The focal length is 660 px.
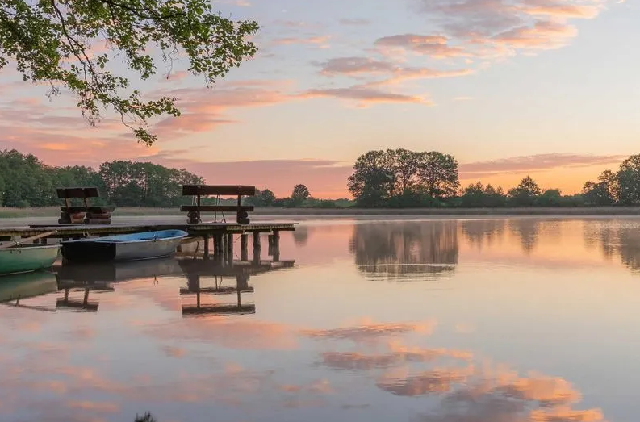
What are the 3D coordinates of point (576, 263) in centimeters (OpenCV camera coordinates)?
(1043, 212, 2756)

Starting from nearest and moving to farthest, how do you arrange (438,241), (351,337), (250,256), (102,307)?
(351,337)
(102,307)
(250,256)
(438,241)

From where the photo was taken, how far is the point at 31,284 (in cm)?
2064

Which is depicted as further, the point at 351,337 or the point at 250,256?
the point at 250,256

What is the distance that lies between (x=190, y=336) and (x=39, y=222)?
4450 cm

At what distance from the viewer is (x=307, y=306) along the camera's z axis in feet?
53.8

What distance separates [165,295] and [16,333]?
5.66 meters

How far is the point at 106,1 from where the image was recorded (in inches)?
518

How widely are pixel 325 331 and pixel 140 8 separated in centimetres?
759

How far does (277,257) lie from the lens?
31.7m

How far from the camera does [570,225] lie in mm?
71802

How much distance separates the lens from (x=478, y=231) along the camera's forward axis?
184 ft

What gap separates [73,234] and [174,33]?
18811mm

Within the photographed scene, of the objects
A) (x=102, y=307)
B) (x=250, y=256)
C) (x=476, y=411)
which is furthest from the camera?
(x=250, y=256)

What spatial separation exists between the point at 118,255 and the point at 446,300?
615 inches

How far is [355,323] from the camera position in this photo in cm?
1398

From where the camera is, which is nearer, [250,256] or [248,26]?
[248,26]

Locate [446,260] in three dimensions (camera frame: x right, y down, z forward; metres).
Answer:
(5.42, 2.10, 28.89)

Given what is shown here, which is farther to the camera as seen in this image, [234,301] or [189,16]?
[234,301]

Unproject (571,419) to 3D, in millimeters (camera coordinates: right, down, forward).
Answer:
(2927, 2423, 7956)

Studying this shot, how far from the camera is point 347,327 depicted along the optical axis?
13544 millimetres

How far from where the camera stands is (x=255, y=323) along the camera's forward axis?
1388 cm

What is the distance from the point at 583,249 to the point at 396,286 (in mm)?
19211
